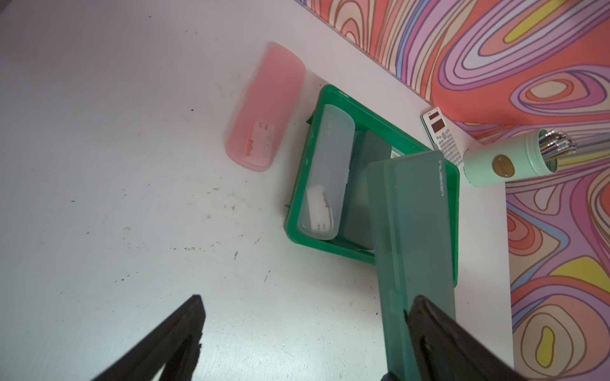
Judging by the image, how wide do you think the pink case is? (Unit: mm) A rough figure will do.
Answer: Maybe 80 millimeters.
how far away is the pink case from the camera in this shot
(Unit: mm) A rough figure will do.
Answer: It's 341 millimeters away.
